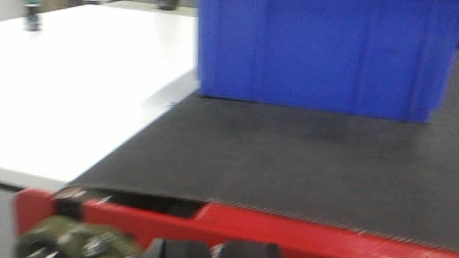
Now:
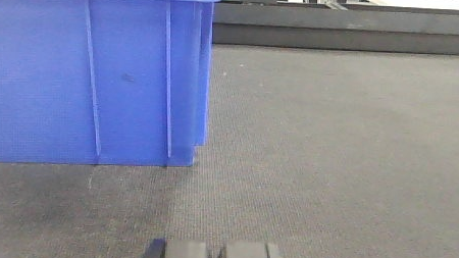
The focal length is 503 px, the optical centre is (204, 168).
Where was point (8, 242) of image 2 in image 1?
[310, 146]
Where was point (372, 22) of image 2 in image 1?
out of view
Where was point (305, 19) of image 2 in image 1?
out of view
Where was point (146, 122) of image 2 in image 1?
[398, 86]
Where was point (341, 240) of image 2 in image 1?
out of view
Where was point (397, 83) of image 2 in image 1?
out of view
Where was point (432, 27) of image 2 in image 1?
out of view
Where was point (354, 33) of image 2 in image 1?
out of view
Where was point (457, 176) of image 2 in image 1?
out of view
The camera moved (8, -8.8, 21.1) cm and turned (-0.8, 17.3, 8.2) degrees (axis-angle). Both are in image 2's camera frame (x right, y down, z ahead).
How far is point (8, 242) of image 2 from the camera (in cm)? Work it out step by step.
In image 1: (310, 146)
Lens distortion: small
Without the rotation = (310, 146) rotated by (0.8, -17.3, -8.2) degrees = (152, 135)
Shift in x = 152 - 8 = 144 px
Pixels from centre = 152 - 204 = -52 px
Depth = (focal length · move right - pixels from centre · move ahead) / shift = (503 · 8 - (-52) · 21.1) / 144 = (4024 - (-1097.2)) / 144 = 5121.2 / 144 = 35.6 cm
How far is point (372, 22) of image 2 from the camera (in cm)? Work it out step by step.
In image 1: out of view, so can't triangulate
Estimated depth ≈ 102.3 cm
